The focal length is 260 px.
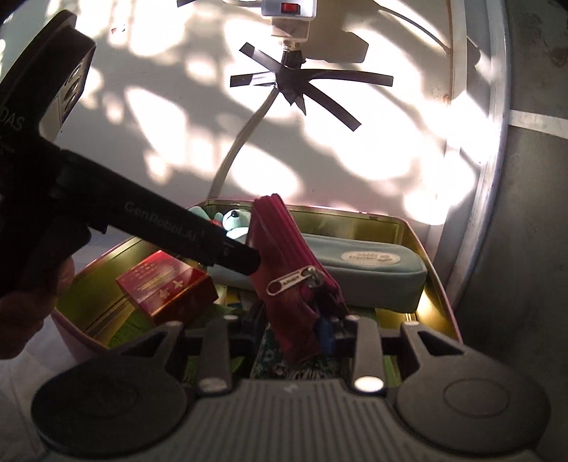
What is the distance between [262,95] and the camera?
0.331 metres

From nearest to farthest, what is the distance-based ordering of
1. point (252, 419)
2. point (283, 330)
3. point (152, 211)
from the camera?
point (252, 419) < point (152, 211) < point (283, 330)

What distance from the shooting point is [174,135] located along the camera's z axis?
0.357 m

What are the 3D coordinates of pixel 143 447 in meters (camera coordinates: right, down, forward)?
(-0.028, 0.038, 0.033)

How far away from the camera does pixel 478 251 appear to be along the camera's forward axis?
33.0 cm

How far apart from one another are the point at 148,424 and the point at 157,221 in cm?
7.7

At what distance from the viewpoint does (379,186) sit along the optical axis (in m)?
0.385

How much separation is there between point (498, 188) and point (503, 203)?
0.024 metres

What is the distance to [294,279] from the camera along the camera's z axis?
0.413 ft

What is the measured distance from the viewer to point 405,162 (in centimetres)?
36.5

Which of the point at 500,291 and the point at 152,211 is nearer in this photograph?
the point at 152,211

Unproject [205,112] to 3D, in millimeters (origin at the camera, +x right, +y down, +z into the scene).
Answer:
(-127, -195, 342)

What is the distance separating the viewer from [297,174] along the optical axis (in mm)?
382

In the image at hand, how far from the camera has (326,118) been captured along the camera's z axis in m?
0.344

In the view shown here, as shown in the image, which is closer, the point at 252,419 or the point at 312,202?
the point at 252,419

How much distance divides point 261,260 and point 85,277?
6.74 inches

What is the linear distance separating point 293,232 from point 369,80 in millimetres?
302

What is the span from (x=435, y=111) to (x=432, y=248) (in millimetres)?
225

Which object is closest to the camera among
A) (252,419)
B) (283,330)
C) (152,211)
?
(252,419)

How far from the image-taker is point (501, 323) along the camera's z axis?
260mm

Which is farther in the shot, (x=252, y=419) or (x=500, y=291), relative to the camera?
(x=500, y=291)

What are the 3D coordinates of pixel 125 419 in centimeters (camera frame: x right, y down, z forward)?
(-3.5, 3.7, 3.8)

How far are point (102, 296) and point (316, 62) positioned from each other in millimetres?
390
